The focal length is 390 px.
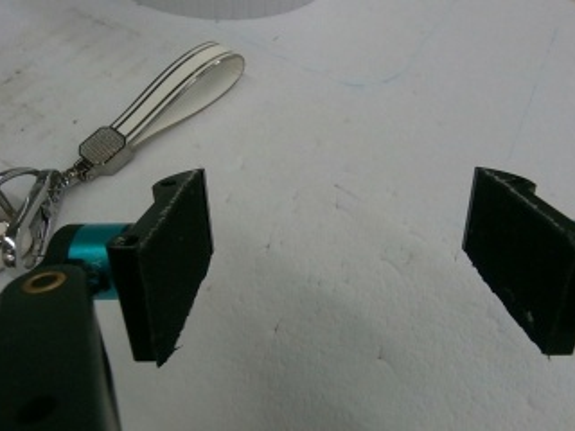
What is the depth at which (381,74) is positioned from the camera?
0.221 m

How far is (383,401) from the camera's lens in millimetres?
128

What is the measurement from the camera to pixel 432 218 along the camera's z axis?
169mm

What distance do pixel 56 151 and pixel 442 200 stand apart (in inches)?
6.84

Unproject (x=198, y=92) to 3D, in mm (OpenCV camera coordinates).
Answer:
(-42, -59, 190)

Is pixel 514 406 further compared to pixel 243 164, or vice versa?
pixel 243 164

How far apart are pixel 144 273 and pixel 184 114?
0.427ft

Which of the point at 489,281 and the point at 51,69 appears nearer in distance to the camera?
the point at 489,281

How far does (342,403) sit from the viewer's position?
12.7cm

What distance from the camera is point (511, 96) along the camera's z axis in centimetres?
21.9

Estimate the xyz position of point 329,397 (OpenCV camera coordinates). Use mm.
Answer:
(14, 60, 128)

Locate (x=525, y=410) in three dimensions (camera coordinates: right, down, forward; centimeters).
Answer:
(8.1, 6.7, 12.8)

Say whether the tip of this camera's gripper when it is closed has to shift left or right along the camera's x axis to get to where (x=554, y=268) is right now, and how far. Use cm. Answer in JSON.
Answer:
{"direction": "right", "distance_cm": 3.8}

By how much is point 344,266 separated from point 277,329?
0.118 ft

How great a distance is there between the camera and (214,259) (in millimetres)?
153

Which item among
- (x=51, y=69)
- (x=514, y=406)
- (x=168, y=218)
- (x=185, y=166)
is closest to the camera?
(x=168, y=218)

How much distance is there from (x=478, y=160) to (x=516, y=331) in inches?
3.36

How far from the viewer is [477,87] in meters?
0.221

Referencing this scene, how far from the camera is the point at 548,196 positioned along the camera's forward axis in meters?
0.180

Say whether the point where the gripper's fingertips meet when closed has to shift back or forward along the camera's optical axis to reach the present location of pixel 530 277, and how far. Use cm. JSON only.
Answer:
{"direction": "back", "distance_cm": 3.1}

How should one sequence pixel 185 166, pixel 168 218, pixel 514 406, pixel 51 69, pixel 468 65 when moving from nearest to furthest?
1. pixel 168 218
2. pixel 514 406
3. pixel 185 166
4. pixel 51 69
5. pixel 468 65

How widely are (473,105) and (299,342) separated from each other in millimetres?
164

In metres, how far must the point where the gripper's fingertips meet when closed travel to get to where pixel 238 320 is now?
0.053

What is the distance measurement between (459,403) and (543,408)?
30 mm

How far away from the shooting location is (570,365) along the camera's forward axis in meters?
0.137

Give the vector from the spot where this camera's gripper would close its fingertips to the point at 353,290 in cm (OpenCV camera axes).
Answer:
(1.1, 2.2, 3.7)

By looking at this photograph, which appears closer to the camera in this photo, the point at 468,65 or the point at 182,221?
the point at 182,221
